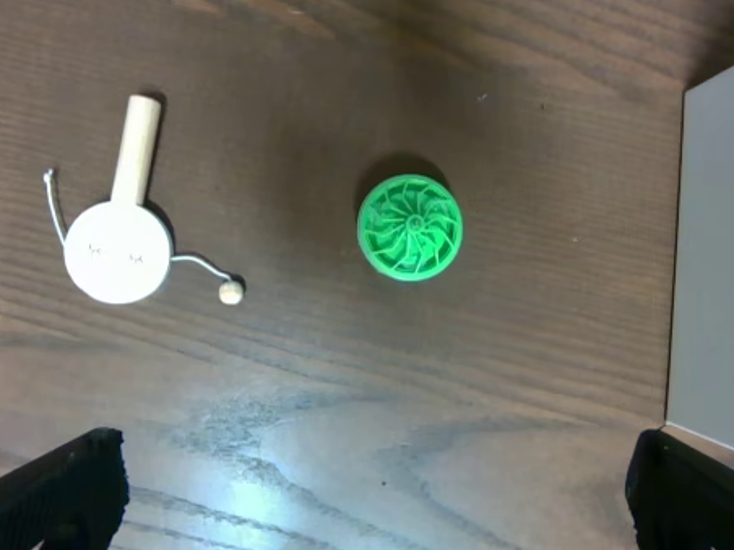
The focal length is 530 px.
I'd like to know which is nearer the camera: the point at (x=109, y=516) or the green spiral disc at pixel (x=411, y=227). Use a full sentence.
Looking at the point at (x=109, y=516) and the green spiral disc at pixel (x=411, y=227), the camera sits closer to the point at (x=109, y=516).
Quick check: how far is the little rattle drum at pixel (x=117, y=249) from the green spiral disc at pixel (x=411, y=227)? Use a full sentence.
Taking depth into account, the little rattle drum at pixel (x=117, y=249) and the green spiral disc at pixel (x=411, y=227) are 0.144 m apart.
Can you tell how far the little rattle drum at pixel (x=117, y=249) is from the camera? Use a full sentence.
The distance between the lens and the little rattle drum at pixel (x=117, y=249) is 0.259 m.
What's the distance to the point at (x=408, y=435) from the camera position? Use a full sentence.
The range from the camera to the point at (x=408, y=435) is 0.278 m.
how far is the point at (x=408, y=435) from the point at (x=431, y=15) in real life
Use a full sentence.
Measured point to point, the point at (x=431, y=15) and the point at (x=408, y=435) are 0.226 m apart.
Estimate the distance from the camera to the point at (x=478, y=302). Use a full sentence.
From the viewpoint of this photo, the point at (x=478, y=302) is 0.283 m away.
What's the depth to the point at (x=205, y=33)? Use a full sentence.
Measured from the camera, the point at (x=205, y=33) is 0.275 m away.
Now find how far the point at (x=64, y=339) is from the point at (x=109, y=516). Use a full sentence.
The distance of the point at (x=109, y=516) from the point at (x=64, y=339) is about 0.206 m.
